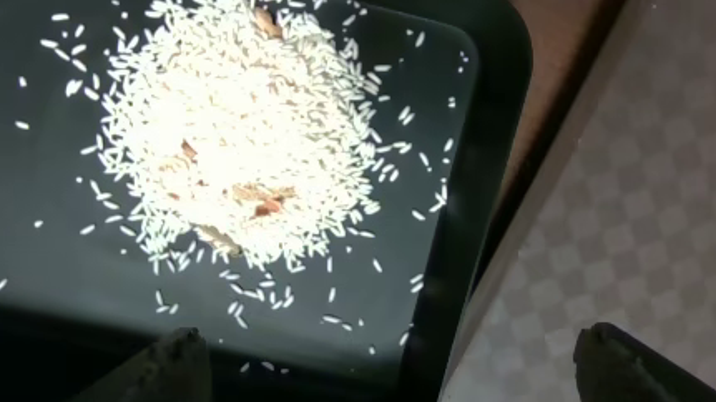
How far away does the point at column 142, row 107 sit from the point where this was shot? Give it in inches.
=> roughly 8.6 in
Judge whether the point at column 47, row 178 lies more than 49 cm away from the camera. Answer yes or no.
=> no
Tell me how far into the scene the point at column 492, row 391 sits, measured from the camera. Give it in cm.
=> roughly 24.8 cm
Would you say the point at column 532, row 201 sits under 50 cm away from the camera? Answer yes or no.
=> yes
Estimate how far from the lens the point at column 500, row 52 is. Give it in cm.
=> roughly 20.7 cm
